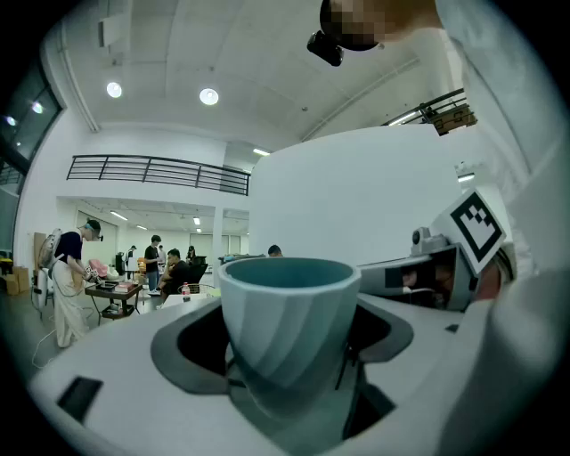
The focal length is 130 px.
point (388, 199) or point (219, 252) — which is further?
point (219, 252)

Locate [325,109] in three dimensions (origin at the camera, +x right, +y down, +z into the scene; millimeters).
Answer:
(1407, -4239, 3775)

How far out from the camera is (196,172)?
10.799 ft

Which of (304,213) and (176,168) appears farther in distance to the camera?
(176,168)

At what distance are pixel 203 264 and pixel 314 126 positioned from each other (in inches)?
233.17

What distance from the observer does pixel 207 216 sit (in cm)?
451.3

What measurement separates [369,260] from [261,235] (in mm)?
2274

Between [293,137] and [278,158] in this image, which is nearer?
[278,158]

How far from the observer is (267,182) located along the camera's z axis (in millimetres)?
2968

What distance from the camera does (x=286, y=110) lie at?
390.0 centimetres

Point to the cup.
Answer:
[289,316]

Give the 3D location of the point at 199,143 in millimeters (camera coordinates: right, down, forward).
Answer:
(-2755, -2699, 3419)

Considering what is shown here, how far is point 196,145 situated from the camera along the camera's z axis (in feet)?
11.048

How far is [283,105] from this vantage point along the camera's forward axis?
3.673 metres

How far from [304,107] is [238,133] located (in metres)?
2.393

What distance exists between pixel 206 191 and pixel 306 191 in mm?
2868

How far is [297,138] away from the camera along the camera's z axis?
5255 millimetres

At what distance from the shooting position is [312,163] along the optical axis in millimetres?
1848
